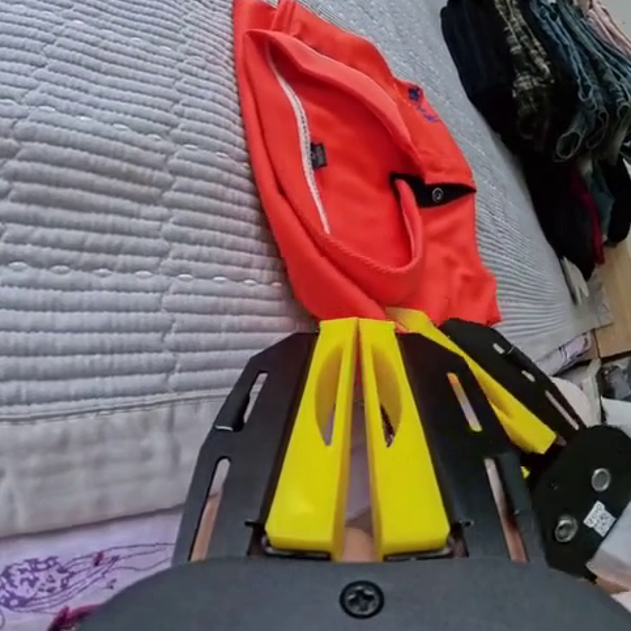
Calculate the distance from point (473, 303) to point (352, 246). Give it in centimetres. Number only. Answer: 14.0
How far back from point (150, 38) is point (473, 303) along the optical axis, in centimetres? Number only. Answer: 13.5
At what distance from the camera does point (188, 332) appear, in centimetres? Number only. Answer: 16.0
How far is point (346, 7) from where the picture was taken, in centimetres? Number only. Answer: 36.0
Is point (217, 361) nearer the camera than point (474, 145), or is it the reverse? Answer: point (217, 361)
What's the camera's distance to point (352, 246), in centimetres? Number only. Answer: 22.7
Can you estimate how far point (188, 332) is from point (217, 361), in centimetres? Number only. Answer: 1.9
